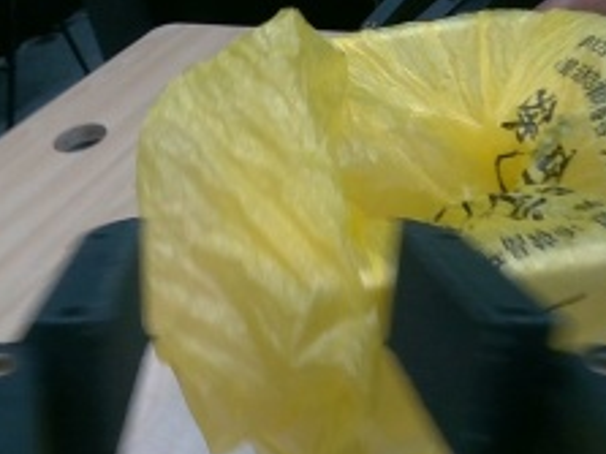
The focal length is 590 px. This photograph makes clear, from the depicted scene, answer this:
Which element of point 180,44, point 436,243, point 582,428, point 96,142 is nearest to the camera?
point 582,428

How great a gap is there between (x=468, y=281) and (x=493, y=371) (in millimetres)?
14

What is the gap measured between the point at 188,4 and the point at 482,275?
148.3cm

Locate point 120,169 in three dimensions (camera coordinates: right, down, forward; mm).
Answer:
(-147, -46, 464)

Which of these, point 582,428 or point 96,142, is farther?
point 96,142

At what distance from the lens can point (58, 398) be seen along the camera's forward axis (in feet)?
0.242

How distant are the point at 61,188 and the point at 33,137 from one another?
0.104m

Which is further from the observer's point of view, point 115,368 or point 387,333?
point 387,333

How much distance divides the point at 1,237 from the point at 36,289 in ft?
0.245

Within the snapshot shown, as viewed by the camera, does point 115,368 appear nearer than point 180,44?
Yes

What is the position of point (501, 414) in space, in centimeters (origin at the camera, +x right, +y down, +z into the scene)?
(2.5, 2.4, 7.9)

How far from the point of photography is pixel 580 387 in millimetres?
72

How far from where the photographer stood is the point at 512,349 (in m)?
0.077

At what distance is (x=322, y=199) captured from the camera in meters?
0.114

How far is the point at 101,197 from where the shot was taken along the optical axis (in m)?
0.435

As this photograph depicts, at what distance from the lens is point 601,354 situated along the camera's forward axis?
3.07 inches

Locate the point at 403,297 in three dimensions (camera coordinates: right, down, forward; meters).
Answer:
(0.016, 0.012, 0.100)

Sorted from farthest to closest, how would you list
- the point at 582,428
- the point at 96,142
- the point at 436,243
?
the point at 96,142, the point at 436,243, the point at 582,428

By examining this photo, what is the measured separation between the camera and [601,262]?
5.18 inches

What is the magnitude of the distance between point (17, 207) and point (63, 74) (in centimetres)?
214.3

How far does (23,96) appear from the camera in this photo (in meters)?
2.204

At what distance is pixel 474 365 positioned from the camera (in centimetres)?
7.9

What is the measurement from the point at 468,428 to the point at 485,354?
0.011 meters
